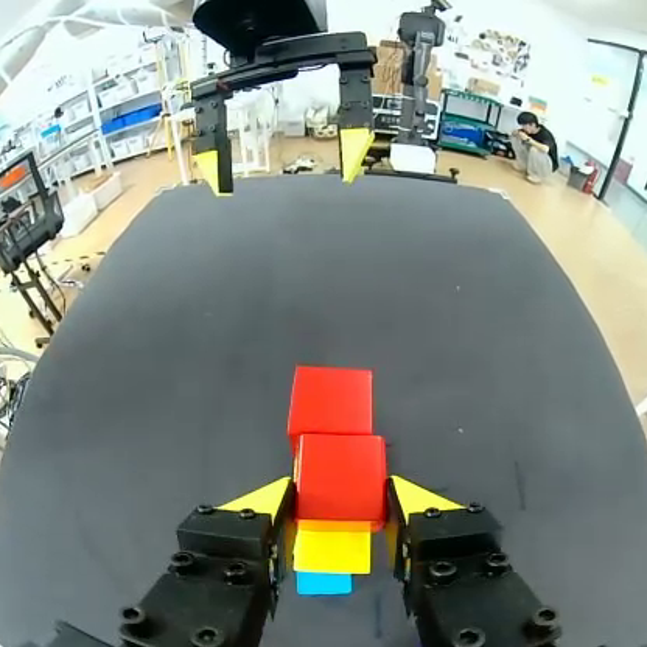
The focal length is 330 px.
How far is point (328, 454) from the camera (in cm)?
10.2
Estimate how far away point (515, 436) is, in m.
0.24
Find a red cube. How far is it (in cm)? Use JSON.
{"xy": [339, 473], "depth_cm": 10.0}
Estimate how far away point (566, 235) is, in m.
2.11
